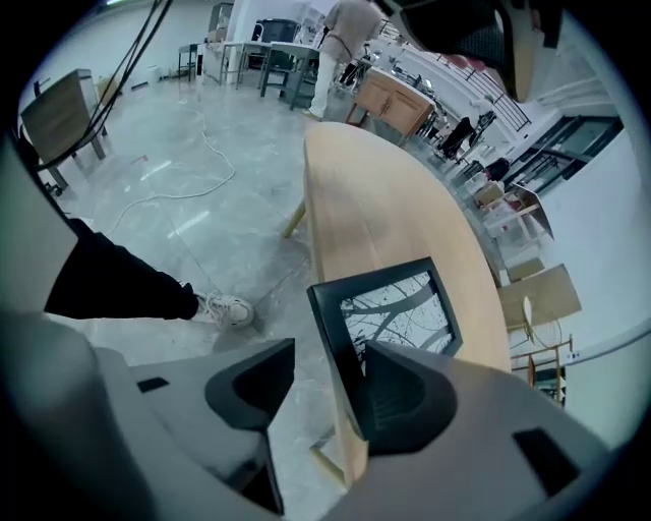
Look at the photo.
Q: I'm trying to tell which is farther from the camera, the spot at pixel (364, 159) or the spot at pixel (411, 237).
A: The spot at pixel (364, 159)
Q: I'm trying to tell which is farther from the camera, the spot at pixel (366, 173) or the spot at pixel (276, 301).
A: The spot at pixel (276, 301)
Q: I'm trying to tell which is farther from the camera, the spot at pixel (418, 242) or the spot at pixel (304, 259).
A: The spot at pixel (304, 259)
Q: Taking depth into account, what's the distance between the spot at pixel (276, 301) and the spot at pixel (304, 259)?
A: About 20.8 centimetres
